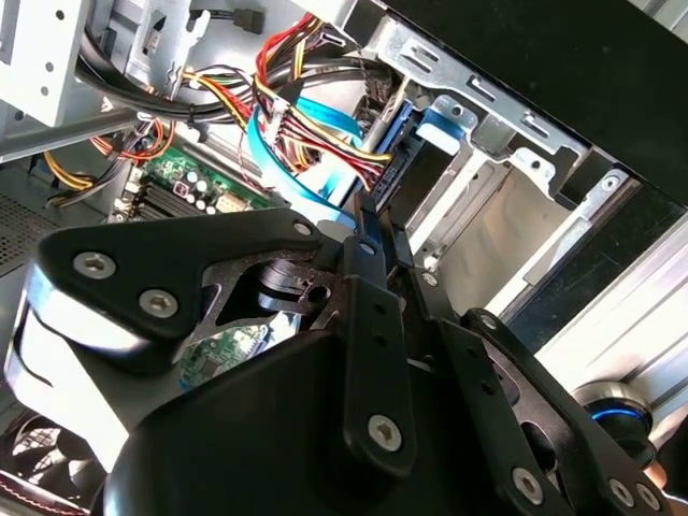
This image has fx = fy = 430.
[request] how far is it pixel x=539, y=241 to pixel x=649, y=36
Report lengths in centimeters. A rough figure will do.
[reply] Around 8 centimeters.
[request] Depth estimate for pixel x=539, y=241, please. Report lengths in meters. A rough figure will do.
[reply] Estimated at 0.18 meters.
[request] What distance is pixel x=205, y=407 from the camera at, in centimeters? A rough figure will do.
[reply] That's 6 centimeters.
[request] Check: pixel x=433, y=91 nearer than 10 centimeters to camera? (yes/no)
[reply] No.
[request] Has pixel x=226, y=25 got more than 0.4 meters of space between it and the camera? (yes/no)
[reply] No.
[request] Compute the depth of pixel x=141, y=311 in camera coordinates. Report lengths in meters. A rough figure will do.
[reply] About 0.07 meters.
